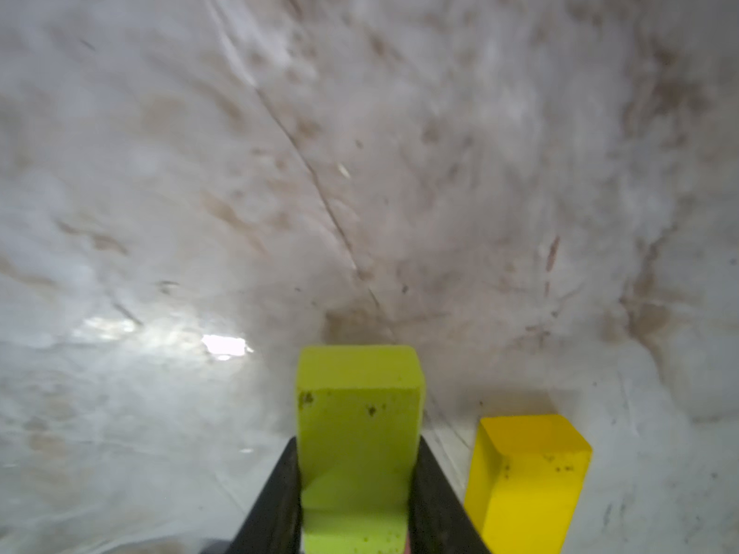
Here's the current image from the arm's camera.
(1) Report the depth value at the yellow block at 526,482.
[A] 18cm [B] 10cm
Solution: B
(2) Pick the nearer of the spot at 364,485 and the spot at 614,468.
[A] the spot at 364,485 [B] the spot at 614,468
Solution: A
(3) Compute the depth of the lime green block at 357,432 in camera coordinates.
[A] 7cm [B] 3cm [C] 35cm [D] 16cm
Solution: A
